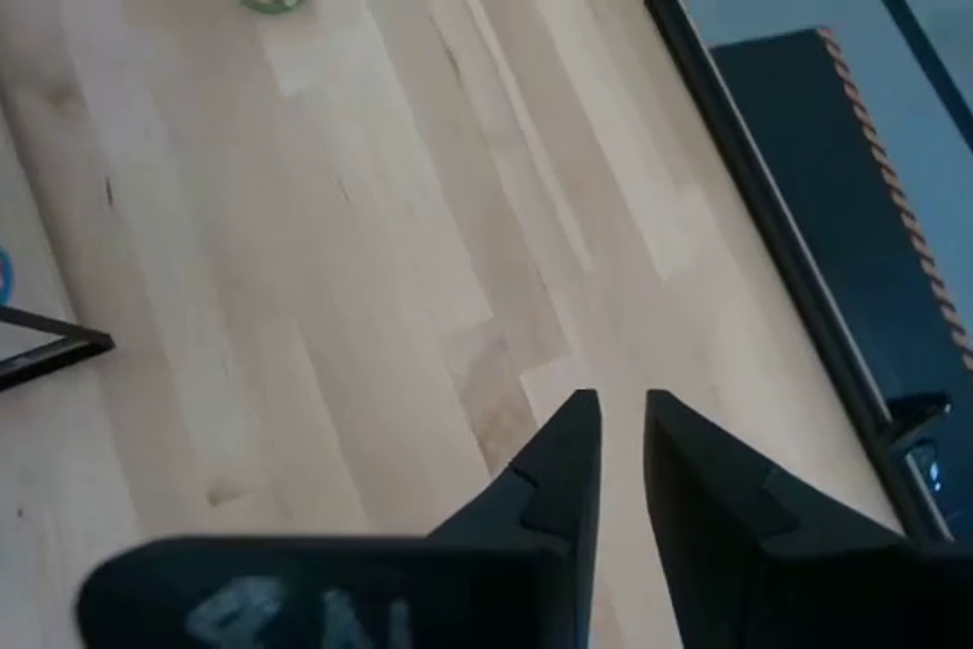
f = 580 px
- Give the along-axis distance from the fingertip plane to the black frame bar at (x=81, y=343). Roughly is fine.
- Ignoring sideways offset, the black frame bar at (x=81, y=343) is ahead of the fingertips along the gripper's axis by 27 centimetres.
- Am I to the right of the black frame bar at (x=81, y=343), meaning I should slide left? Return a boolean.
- true
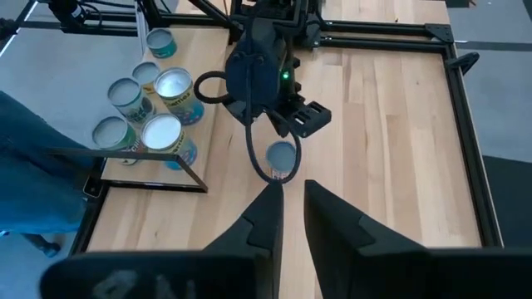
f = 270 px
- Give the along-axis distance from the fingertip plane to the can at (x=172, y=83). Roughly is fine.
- Ignoring sideways offset, the can at (x=172, y=83) is ahead of the fingertips along the gripper's axis by 40 centimetres.
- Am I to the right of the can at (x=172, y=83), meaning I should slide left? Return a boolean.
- true
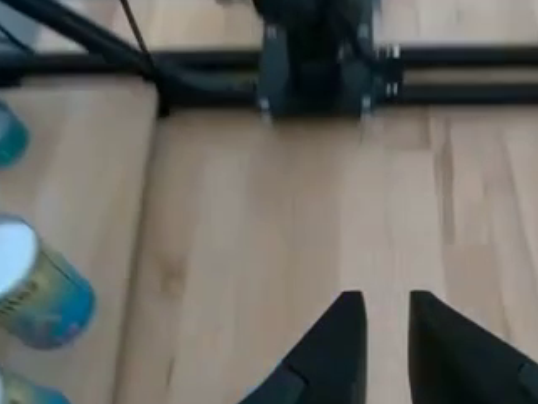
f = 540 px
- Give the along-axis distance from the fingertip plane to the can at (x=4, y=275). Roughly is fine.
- Ignoring sideways offset, the can at (x=4, y=275) is ahead of the fingertips along the gripper's axis by 23 centimetres.
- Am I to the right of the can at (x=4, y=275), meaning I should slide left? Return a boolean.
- true
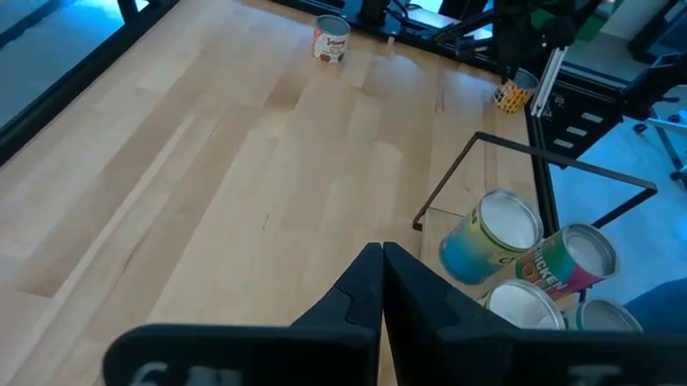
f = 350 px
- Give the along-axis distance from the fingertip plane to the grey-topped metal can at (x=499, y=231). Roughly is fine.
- Ignoring sideways offset, the grey-topped metal can at (x=499, y=231) is ahead of the fingertips along the gripper's axis by 21 centimetres.
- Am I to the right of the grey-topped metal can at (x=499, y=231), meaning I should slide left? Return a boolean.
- false
